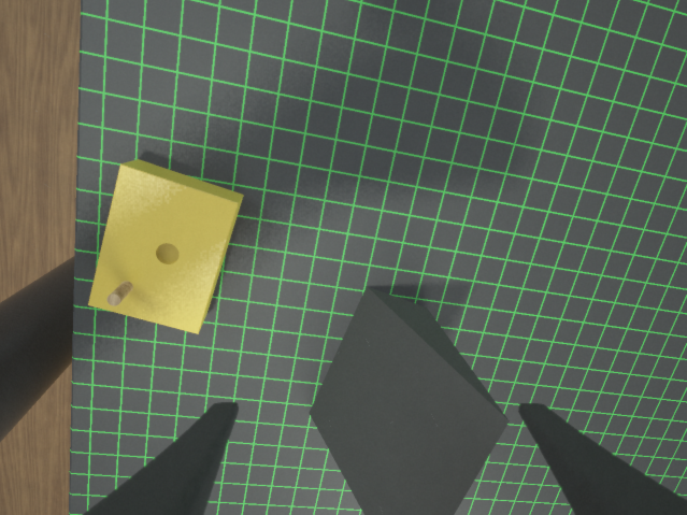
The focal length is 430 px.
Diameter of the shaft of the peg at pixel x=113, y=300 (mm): 7 mm
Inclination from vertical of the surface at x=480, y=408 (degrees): 21°
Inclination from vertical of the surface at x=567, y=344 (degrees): 90°
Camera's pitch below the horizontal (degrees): 71°
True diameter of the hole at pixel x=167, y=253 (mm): 13 mm
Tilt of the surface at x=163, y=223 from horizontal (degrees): 0°
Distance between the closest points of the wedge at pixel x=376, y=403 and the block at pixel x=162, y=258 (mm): 98 mm
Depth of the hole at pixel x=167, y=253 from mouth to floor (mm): 5 mm
